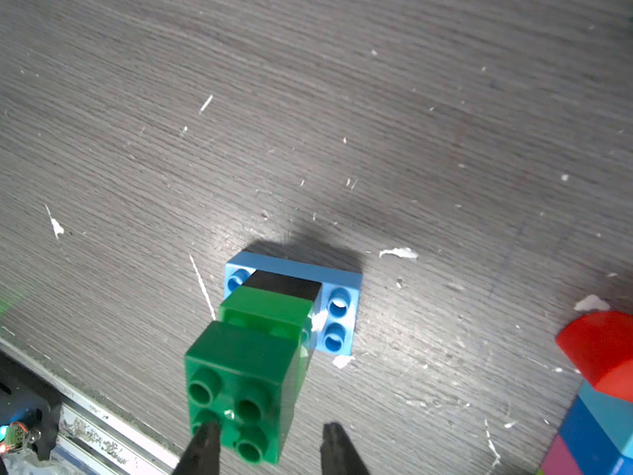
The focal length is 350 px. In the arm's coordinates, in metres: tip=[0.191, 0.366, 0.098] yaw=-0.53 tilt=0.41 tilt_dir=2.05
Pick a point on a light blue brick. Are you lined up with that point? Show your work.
Light blue brick: pixel (626, 422)
Spot straight below the gripper: (293, 408)
Gap right in the picture: about 0.104 m
Gap up in the picture: about -0.012 m
Picture right, in the arm's axes = (cos(yaw), sin(yaw)) = (cos(-0.53), sin(-0.53)) = (0.863, -0.506)
Picture up, in the arm's axes = (-sin(yaw), cos(yaw)) = (0.506, 0.863)
Move = gap right * picture right + gap up * picture up = 0.104 * (0.863, -0.506) + (-0.012) * (0.506, 0.863) = (0.084, -0.063) m
New position = tip + move = (0.191, 0.366) + (0.084, -0.063) = (0.275, 0.303) m
Distance to move = sqrt(0.084^2 + (-0.063)^2) = 0.105 m
Lined up (within 0.02 m)? 0.105 >= 0.02, so no
